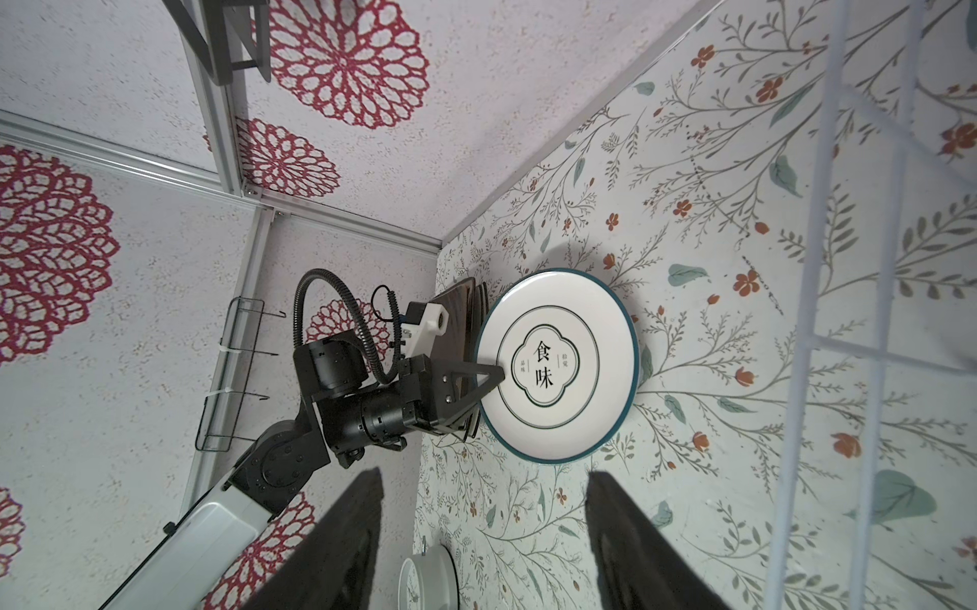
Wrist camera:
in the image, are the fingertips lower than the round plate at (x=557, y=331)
yes
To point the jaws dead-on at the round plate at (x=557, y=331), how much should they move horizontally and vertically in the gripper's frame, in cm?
8.0 centimeters right / 10.6 centimeters down
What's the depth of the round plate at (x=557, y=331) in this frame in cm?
36.3 centimeters
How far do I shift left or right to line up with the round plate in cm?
8.0 centimeters right
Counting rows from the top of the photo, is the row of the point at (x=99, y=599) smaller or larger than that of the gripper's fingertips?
larger
